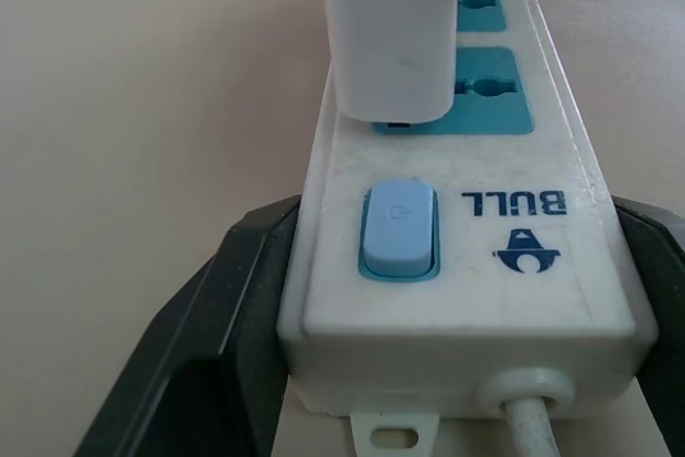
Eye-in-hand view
Side to side, the width of the pale blue switch is about 1 centimeter.
Looking through the camera, the power strip is about 8 centimeters away.
